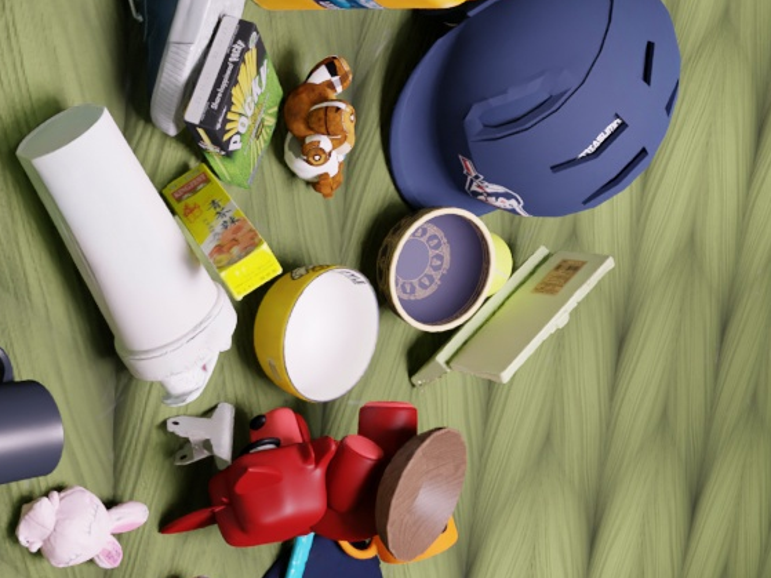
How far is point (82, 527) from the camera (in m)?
0.967
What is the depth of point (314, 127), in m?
1.005
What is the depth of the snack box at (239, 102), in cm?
95.4
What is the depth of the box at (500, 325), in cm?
122.4
